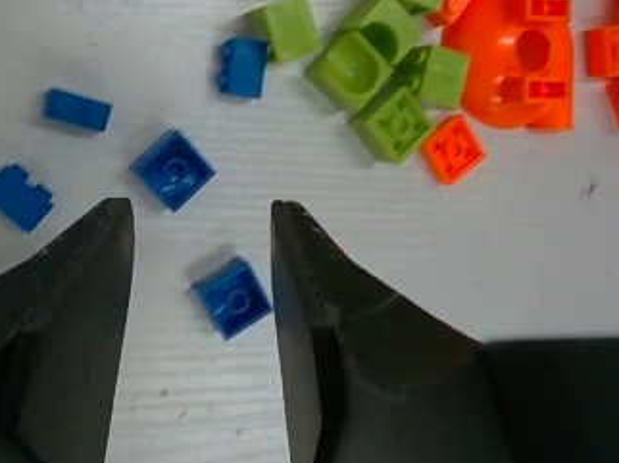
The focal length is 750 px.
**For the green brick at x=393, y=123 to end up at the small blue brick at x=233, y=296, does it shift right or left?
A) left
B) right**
A)

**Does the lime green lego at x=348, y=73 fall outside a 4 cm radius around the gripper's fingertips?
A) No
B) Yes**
B)

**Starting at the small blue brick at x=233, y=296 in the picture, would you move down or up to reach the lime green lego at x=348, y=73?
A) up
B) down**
A)

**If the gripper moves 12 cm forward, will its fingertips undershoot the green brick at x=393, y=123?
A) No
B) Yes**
A)

